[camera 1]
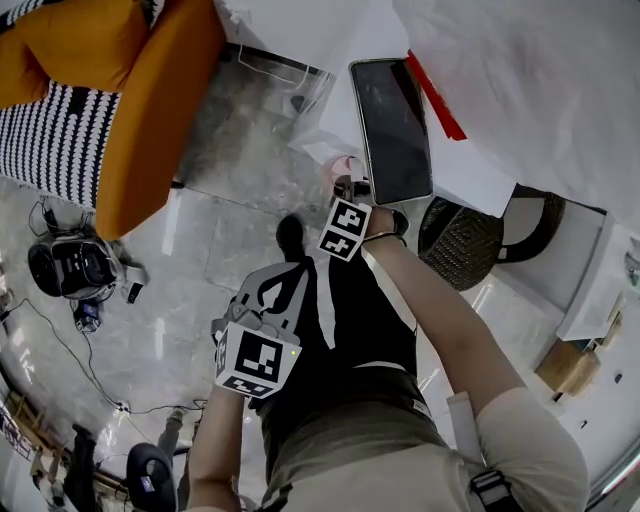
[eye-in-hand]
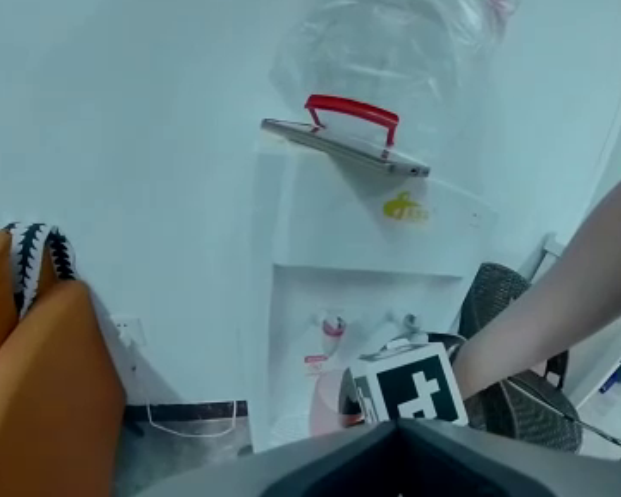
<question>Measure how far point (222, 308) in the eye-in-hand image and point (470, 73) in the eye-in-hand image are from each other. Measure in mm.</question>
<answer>626 mm</answer>
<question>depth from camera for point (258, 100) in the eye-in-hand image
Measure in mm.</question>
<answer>463 mm</answer>
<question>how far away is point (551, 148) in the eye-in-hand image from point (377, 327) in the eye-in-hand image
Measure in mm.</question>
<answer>819 mm</answer>
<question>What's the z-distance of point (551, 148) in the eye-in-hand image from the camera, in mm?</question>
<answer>578 mm</answer>
